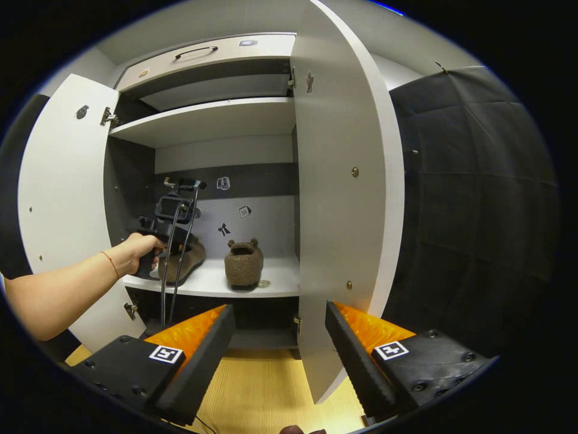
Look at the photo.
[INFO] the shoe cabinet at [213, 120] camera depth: 40.9 centimetres.
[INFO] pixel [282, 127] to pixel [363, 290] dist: 54.9 centimetres.
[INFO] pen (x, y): Not in the image.
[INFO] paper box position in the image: Not in this picture.
